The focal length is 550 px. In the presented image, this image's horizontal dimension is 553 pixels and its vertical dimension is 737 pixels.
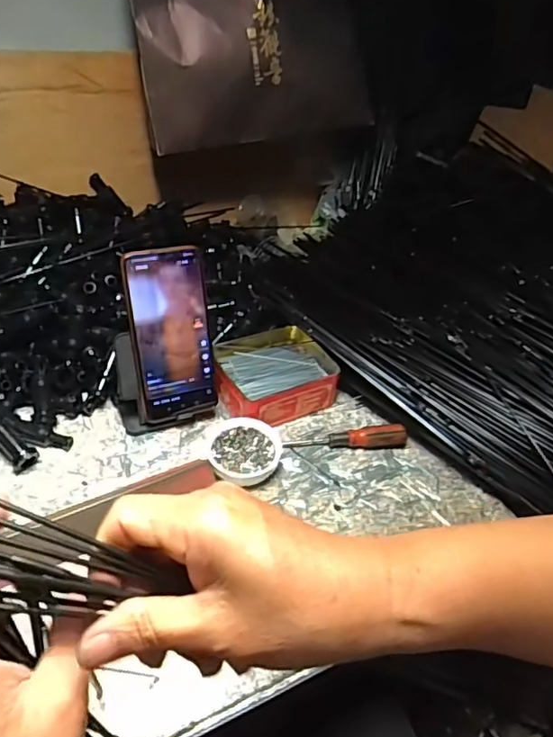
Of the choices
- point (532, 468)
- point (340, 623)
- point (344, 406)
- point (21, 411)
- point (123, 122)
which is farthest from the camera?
point (123, 122)

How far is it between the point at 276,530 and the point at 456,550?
0.079m

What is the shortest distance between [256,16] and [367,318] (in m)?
0.360

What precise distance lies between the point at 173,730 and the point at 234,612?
0.230 m

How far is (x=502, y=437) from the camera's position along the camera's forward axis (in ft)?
1.736

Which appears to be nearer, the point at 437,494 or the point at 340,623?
the point at 340,623

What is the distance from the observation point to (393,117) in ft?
2.684

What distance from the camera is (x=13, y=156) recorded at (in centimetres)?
65.5

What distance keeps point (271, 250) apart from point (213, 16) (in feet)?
0.903

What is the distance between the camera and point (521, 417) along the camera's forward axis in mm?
528

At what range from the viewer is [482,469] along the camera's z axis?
538mm

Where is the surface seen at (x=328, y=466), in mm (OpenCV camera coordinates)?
(53, 100, 563)

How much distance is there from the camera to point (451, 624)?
0.216 m

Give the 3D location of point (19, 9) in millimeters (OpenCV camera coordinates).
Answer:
(-295, -412, 644)

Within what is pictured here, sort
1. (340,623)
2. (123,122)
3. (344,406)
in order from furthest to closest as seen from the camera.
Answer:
(123,122)
(344,406)
(340,623)

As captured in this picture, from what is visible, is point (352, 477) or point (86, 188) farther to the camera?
point (86, 188)

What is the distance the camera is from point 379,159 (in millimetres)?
812

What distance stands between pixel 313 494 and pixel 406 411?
129 millimetres

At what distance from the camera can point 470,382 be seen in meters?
0.560

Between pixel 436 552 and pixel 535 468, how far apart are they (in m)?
0.324

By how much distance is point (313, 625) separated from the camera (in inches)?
7.98

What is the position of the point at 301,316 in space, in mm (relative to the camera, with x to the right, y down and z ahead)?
(28, -59, 635)

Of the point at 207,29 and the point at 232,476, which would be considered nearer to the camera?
the point at 232,476
